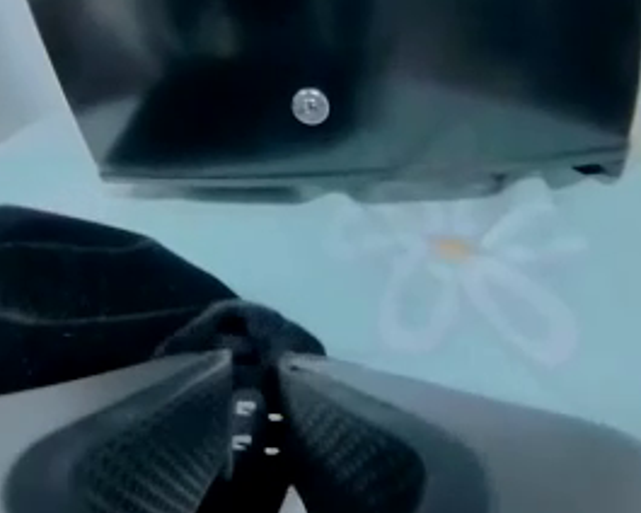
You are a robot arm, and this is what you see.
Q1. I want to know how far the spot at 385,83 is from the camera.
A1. 0.186 m.

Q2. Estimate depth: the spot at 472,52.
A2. 0.169 m.

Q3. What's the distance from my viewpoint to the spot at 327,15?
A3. 0.163 m.

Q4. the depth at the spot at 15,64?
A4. 0.820 m.

